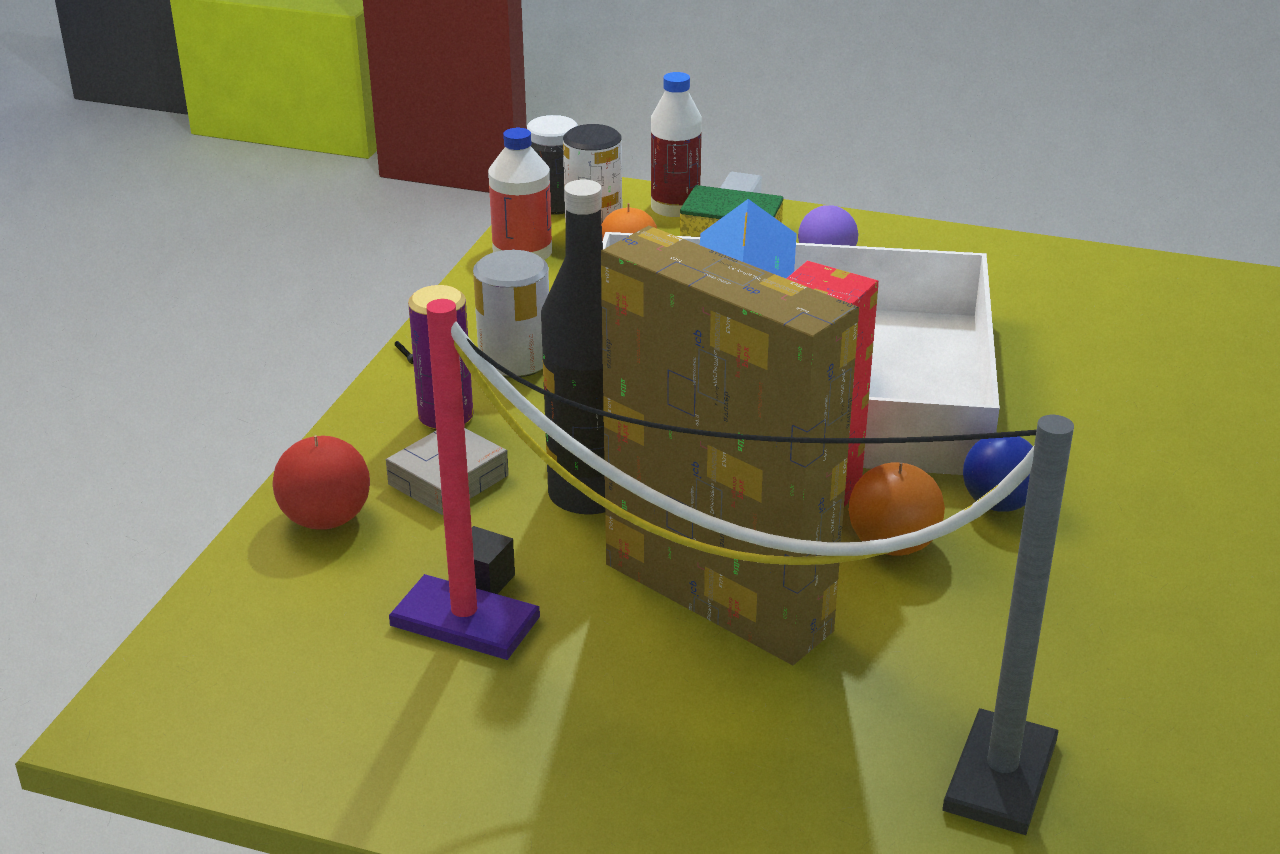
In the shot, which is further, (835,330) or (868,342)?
(868,342)

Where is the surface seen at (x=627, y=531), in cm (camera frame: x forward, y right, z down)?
(141.7, -1.0, 8.7)

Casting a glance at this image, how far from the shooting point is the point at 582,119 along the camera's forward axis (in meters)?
4.253

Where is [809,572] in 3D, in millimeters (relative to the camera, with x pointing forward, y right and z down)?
(1310, 130, 112)

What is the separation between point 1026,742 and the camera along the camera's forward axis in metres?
1.255

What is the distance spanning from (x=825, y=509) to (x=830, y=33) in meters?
3.668

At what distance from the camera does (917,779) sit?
4.083 ft

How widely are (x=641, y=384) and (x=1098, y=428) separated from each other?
0.535 meters

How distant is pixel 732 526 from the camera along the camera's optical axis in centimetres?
122.5

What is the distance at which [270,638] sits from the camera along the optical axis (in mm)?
1378

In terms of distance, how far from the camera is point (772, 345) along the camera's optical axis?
121.2 centimetres

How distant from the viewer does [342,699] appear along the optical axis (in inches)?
51.88

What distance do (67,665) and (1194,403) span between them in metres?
1.695

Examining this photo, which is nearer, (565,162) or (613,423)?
(613,423)

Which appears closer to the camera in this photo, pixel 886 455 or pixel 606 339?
pixel 606 339

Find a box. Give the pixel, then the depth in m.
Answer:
(423, 469), 1.526 m

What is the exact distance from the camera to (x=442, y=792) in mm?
1235

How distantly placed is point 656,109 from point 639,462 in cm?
71.6
